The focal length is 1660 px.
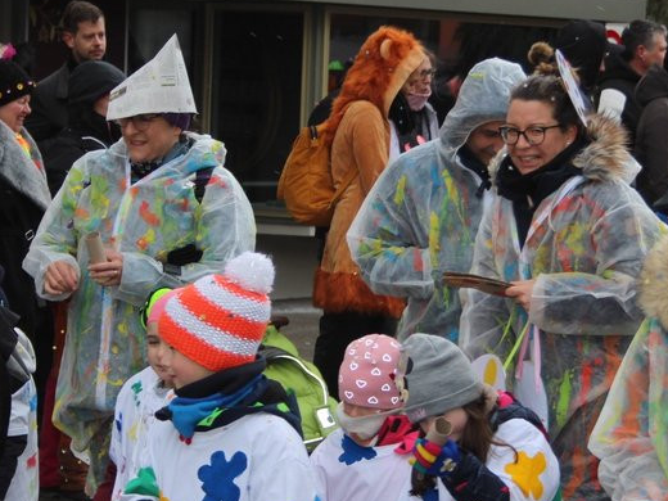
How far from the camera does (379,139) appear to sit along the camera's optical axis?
7.75m

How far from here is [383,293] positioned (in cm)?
644

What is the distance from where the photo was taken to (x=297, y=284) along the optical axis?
1423 cm

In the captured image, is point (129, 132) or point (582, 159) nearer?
point (582, 159)

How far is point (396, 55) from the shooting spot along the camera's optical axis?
7.74 metres

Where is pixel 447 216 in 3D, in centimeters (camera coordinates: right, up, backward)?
(43, 13, -627)

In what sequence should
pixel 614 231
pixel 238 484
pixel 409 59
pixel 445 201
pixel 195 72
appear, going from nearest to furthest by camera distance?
1. pixel 238 484
2. pixel 614 231
3. pixel 445 201
4. pixel 409 59
5. pixel 195 72

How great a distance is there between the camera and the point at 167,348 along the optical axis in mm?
4348

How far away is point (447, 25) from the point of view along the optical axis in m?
14.9

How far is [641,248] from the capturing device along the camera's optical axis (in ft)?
17.1

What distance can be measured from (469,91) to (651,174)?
2223 millimetres

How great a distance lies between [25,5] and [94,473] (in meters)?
6.66

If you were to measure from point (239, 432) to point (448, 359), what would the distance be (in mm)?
757

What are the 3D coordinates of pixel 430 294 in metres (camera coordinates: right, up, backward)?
(0.37, -0.17, -6.30)

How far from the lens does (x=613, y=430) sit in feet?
13.1

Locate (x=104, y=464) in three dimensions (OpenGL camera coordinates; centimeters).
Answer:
(-88, -82, -648)

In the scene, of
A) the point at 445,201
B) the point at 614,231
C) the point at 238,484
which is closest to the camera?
the point at 238,484

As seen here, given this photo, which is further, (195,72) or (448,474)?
(195,72)

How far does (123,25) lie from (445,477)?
9394mm

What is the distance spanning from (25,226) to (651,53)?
3850 millimetres

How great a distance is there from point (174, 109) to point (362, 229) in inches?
35.2

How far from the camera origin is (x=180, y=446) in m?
4.37

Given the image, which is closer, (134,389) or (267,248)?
(134,389)
